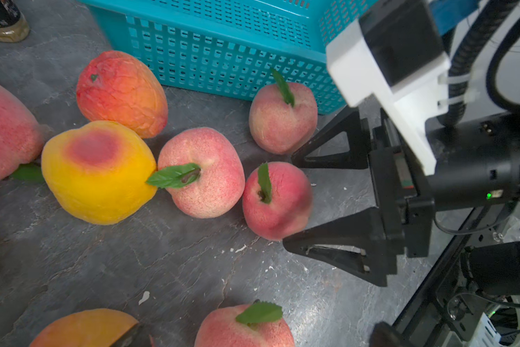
Question: up/down in my cam frame to face the pink peach at x=199, y=145
Answer: up

Question: depth of the pink peach at x=199, y=145
[centimeters]
Answer: roughly 19.5 centimetres

Question: How distant is the teal basket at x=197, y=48 from the gripper fingertips? [centimeters]
Answer: roughly 23.5 centimetres

Question: What advance is still needed to bring the fingertips level with the pink-red peach at x=283, y=126? [centimeters]
Answer: roughly 19.0 centimetres

Question: With respect to the gripper, is the pink peach at x=199, y=145 located on the left or on the right?
Answer: left

